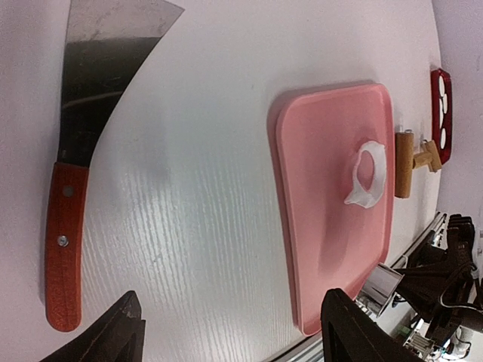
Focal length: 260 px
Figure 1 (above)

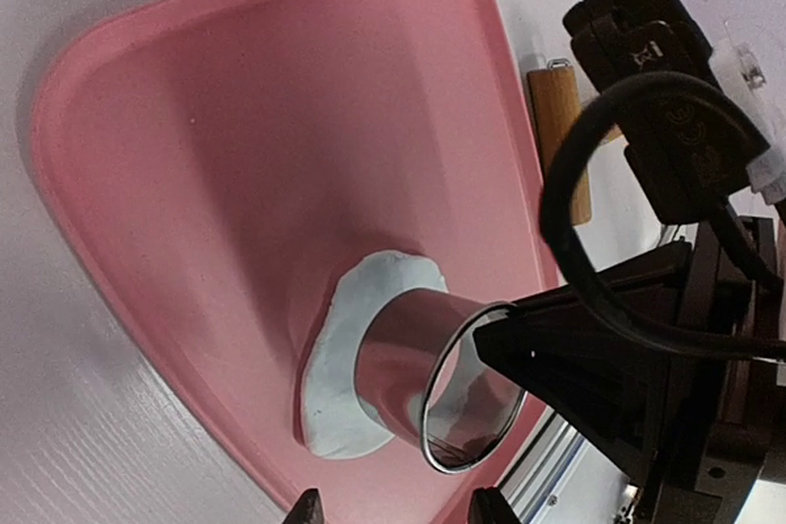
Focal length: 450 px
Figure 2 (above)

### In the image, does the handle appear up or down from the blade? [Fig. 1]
Down

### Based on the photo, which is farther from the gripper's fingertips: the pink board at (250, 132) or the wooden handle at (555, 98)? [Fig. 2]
The wooden handle

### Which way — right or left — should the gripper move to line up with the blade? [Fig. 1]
Left

